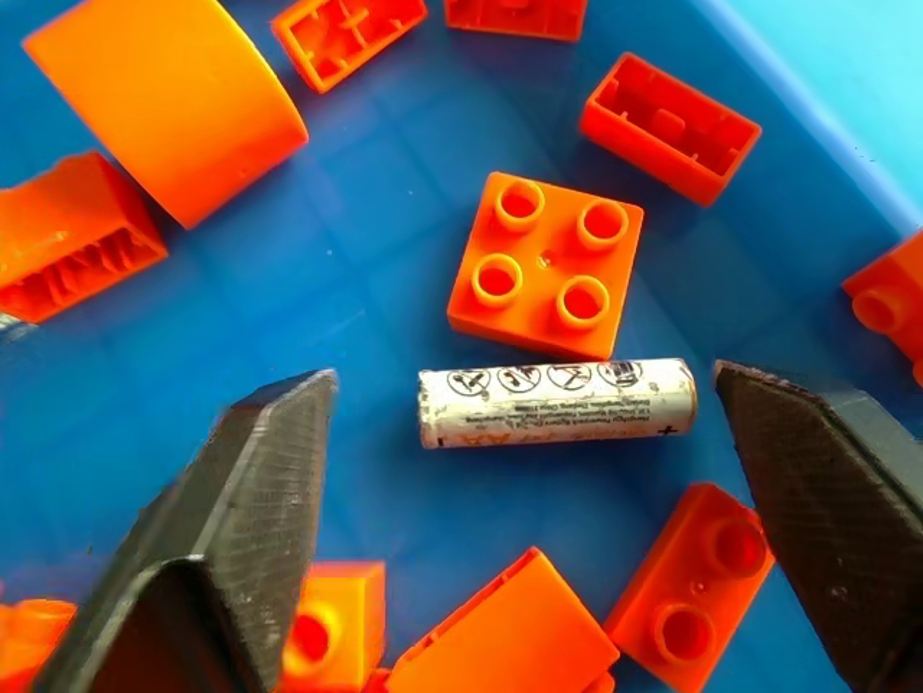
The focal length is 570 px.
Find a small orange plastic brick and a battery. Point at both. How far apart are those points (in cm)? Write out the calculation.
Small orange plastic brick: pixel (642, 114), depth ≈ 11.8 cm
Battery: pixel (555, 403), depth ≈ 10.0 cm
Difference across the image ≈ 6.2 cm
Depth difference = 11.8 - 10.0 = 1.8 cm
Distance = √(difference across the image² + depth difference²) = √(6.2² + 1.8²) = 6.5 cm
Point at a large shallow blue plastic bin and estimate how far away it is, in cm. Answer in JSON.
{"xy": [325, 267], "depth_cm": 12.3}
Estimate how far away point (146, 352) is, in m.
0.120
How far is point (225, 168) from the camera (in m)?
0.112
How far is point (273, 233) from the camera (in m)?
0.125
